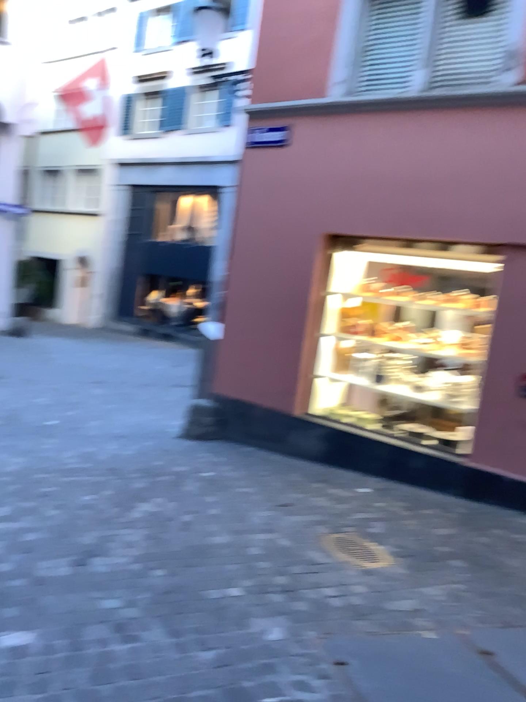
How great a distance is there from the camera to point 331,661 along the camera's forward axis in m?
2.33

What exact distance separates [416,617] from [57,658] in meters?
1.60

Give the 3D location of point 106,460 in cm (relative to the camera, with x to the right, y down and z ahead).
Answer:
(-131, 99, 495)

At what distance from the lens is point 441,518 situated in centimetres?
434

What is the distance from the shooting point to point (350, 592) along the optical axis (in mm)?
2947

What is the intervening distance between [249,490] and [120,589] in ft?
6.25

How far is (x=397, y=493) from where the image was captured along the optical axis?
4906 millimetres

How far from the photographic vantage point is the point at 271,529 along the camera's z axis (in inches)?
147

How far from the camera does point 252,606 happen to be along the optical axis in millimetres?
2695

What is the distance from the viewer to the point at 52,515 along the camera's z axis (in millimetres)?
3607

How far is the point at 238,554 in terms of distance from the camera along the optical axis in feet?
10.8

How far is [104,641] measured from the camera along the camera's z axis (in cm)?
228

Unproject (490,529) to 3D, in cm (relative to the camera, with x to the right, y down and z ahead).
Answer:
(163, 133, 421)

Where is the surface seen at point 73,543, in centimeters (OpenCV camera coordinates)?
(-103, 109, 321)
